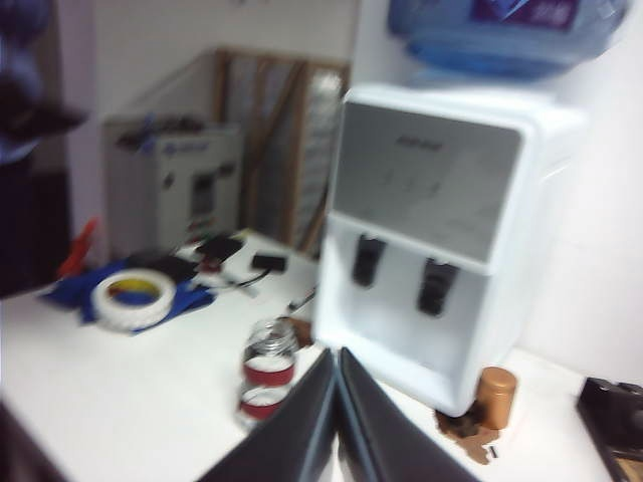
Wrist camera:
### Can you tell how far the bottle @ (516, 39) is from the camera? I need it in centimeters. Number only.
48.2

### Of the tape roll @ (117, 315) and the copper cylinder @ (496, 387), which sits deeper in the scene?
tape roll

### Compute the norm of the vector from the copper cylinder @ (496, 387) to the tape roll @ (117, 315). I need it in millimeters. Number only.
543

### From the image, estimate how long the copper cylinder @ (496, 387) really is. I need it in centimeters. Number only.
7.7

